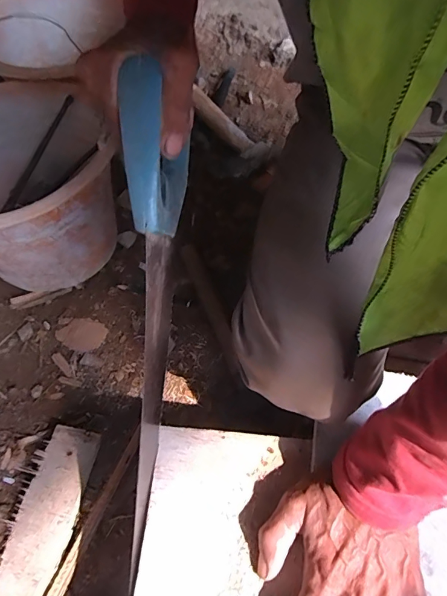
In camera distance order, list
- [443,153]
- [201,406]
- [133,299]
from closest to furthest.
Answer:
[443,153], [201,406], [133,299]

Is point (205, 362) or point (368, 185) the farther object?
point (205, 362)

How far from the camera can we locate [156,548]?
0.349m

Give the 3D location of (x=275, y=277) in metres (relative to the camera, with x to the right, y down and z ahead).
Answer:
(0.047, -0.018, 0.366)

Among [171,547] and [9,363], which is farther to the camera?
[9,363]

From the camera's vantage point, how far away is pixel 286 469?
0.392m

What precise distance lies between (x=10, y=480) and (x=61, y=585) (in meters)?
0.136

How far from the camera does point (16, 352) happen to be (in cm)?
59.0

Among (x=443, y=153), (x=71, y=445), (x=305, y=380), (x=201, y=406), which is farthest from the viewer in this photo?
(x=201, y=406)

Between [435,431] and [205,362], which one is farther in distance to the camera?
[205,362]

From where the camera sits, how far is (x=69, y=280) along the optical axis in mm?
626

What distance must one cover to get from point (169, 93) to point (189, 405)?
0.394 meters

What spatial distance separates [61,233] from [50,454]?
0.270 metres

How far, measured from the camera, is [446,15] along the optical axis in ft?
0.532

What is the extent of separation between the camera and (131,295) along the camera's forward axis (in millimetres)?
646

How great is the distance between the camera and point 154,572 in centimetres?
34.1

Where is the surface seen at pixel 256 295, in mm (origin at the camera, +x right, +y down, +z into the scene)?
(30, -2, 371)

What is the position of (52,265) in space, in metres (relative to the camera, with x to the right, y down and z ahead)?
(-0.237, -0.045, 0.569)

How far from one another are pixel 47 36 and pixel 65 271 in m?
0.493

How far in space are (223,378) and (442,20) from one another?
0.479 m

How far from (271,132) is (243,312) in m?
0.605

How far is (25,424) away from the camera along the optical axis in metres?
0.534

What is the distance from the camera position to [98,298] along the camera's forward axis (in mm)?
645
